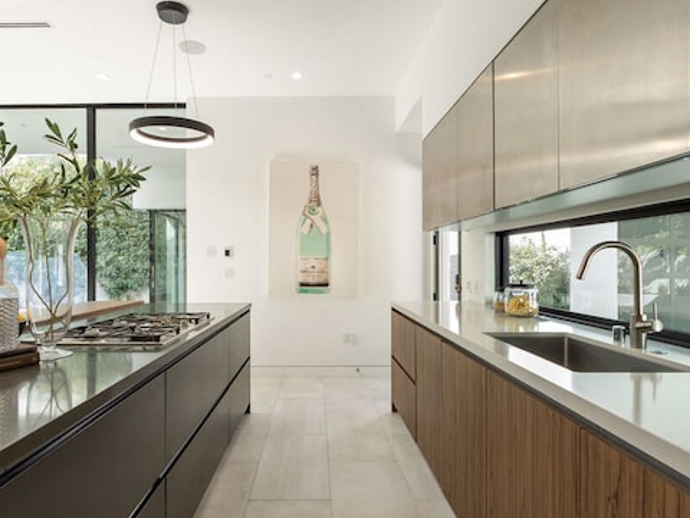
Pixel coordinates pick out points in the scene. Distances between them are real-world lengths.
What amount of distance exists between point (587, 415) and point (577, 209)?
5.08ft

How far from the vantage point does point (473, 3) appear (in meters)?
2.80

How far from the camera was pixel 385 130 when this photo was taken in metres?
5.14

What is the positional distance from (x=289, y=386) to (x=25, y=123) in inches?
162

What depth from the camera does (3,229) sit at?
4.34 ft

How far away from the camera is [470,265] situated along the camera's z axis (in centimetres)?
351

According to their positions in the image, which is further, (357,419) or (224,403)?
(357,419)

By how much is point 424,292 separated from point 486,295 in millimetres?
1777

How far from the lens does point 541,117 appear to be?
1.85 meters

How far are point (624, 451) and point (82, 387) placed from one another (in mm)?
1119

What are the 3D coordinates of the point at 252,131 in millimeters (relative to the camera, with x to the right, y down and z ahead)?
(-993, -1347, 5067)

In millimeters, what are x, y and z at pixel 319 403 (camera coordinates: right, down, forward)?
(-215, 1209, 3947)

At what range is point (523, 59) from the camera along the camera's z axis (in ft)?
6.59

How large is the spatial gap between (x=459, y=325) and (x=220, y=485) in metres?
1.45

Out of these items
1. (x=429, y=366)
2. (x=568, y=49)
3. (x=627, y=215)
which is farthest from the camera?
(x=429, y=366)

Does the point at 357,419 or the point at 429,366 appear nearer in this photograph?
the point at 429,366

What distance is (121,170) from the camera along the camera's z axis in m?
1.54

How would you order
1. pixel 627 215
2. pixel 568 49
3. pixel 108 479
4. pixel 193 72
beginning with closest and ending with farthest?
pixel 108 479 < pixel 568 49 < pixel 627 215 < pixel 193 72

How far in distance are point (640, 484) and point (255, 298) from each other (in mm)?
4440

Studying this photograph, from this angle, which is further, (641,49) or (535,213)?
(535,213)

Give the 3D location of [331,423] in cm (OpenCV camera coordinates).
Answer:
(-10, 119, 341)

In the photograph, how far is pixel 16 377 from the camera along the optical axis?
1117 millimetres

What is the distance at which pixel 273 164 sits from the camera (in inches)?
197
